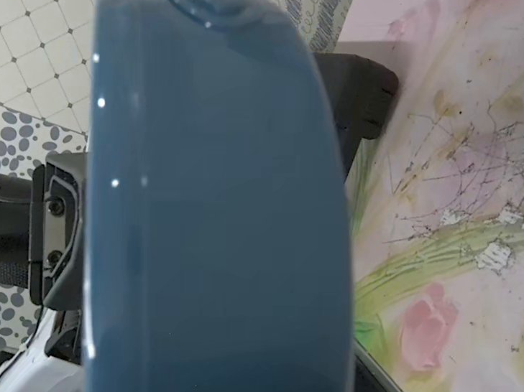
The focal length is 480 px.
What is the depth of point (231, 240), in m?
0.07
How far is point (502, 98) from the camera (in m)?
0.38
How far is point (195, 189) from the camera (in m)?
0.07
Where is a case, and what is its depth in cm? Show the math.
Pixel: (214, 263)
Edges: (84, 280), (351, 280)
Span in pixels = 351 - 84 = 267 px
Real span ≈ 4.2 cm
Depth = focal length × real span / span in pixels = 480 × 4.2 / 267 = 7.6 cm
